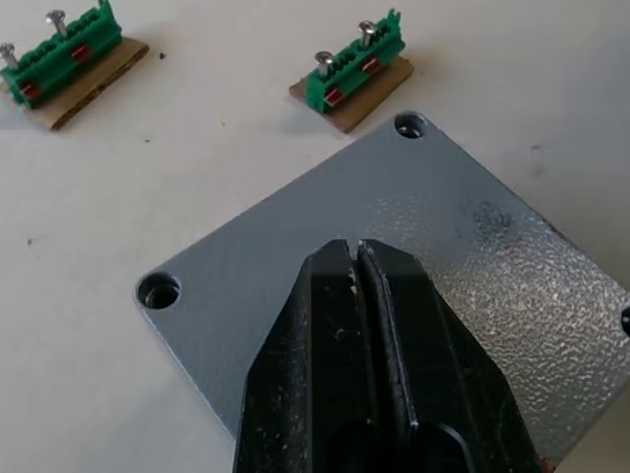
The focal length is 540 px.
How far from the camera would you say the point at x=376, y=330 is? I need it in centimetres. 7.4 centimetres
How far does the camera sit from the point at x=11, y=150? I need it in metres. 0.168 metres
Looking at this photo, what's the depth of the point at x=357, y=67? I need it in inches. 7.3 inches
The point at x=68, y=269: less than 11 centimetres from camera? no
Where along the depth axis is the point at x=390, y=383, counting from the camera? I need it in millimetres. 66 millimetres
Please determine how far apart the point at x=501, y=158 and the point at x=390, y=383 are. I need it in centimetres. 14.2 centimetres
